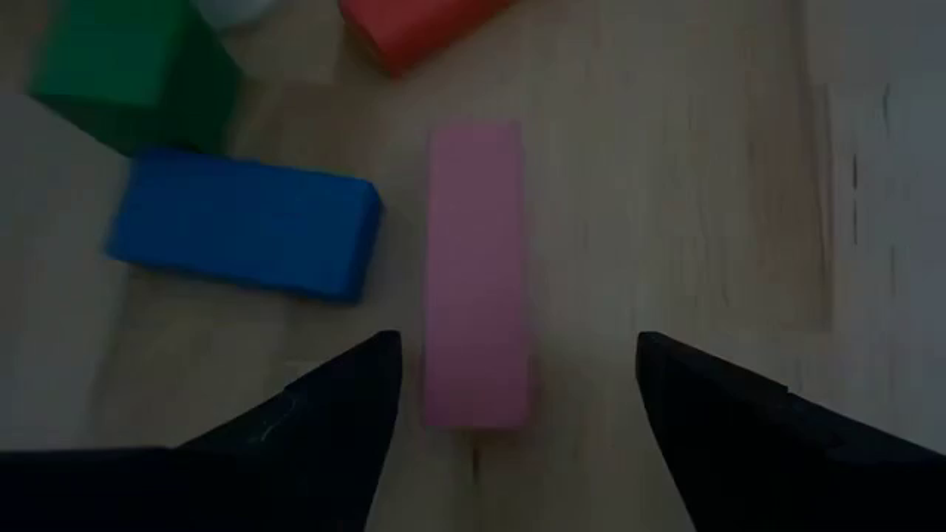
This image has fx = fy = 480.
Could you estimate how far the pink bar is from the gripper's fingertips in each direction? Please give signed x, y, z in centimeters, where the axes are x right, y down, z forward.

(-1.1, -1.7, 0.2)

